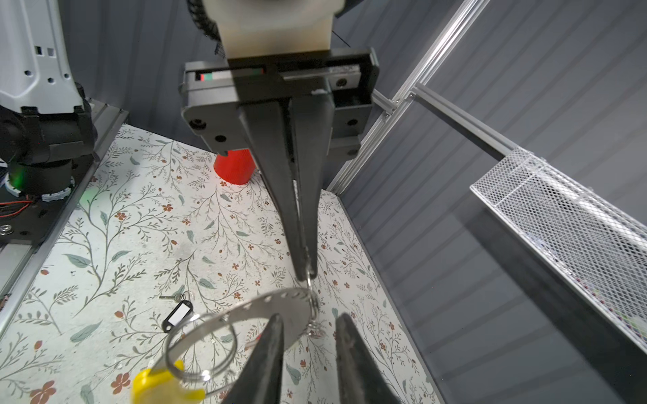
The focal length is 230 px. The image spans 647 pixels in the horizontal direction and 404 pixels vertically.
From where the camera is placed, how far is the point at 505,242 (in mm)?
505

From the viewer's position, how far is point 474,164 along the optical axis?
58.9 cm

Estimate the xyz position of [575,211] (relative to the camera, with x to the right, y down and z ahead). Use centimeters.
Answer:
(43.4, 2.3, 37.1)

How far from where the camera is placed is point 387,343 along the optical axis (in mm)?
534

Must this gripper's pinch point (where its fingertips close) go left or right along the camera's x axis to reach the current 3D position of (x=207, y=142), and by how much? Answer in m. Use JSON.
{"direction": "left", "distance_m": 0.062}

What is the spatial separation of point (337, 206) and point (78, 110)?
0.722 m

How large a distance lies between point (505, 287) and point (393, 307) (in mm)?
274

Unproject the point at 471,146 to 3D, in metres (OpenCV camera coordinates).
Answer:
(0.427, -0.126, 0.603)

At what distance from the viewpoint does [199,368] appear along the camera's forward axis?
314mm

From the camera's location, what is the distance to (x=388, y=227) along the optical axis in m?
0.762

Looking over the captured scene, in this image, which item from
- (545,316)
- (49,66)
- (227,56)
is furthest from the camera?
(545,316)

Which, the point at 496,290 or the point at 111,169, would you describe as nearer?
the point at 111,169

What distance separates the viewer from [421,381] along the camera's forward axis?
51.2 centimetres

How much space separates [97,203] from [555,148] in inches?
35.07

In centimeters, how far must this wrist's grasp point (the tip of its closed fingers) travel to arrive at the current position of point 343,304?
49.3

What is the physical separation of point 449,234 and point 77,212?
0.786 metres

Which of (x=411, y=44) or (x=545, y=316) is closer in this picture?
(x=545, y=316)

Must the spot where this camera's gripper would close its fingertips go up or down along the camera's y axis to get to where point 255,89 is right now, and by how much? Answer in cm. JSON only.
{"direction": "up", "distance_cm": 9.8}

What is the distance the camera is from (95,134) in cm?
33.7

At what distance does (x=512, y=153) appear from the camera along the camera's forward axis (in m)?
0.436

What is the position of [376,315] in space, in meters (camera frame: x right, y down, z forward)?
(0.166, 0.284, 0.579)

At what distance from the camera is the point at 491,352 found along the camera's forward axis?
0.485 m

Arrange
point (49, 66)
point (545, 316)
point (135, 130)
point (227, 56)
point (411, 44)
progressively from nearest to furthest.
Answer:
1. point (227, 56)
2. point (49, 66)
3. point (545, 316)
4. point (135, 130)
5. point (411, 44)

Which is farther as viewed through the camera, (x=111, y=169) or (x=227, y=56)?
(x=111, y=169)

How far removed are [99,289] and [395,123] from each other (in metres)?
0.874

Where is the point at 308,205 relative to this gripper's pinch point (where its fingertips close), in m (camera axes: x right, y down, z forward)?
(-0.001, -0.047, 0.011)

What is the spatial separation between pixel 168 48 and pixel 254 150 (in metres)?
0.625
